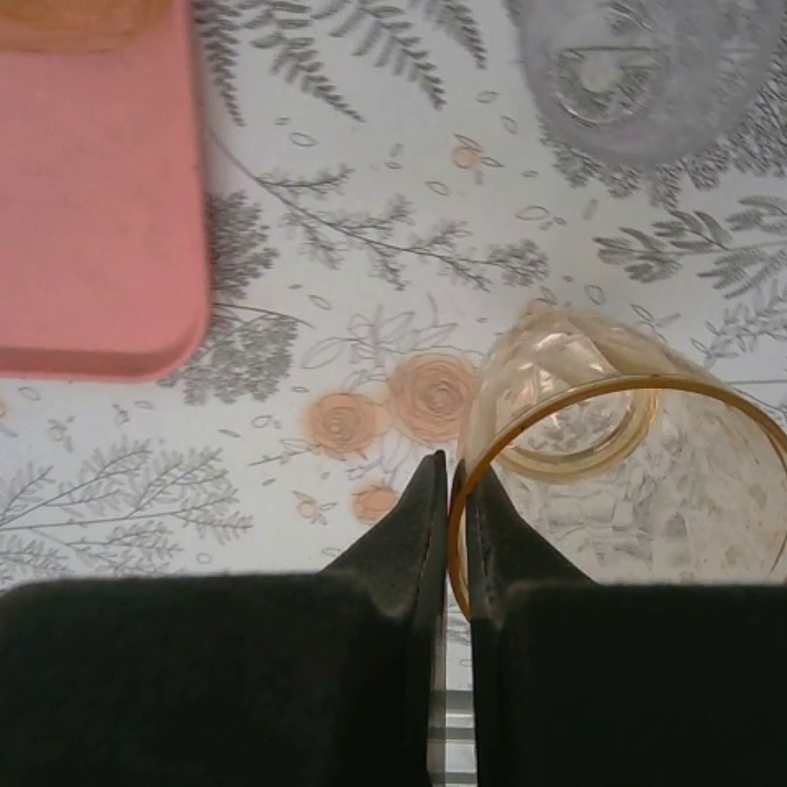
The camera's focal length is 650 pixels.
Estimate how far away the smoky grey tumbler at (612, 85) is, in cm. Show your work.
Actual size ≈ 8.1 cm
Edges: (528, 85), (761, 85)
Size in the image = 761 - 528 = 233 px
Depth = focal length × actual size / size in the image = 650 × 8.1 / 233 = 22.6 cm
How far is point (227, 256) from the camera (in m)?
0.24
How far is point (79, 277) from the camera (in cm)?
24.6
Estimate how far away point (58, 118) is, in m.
0.23
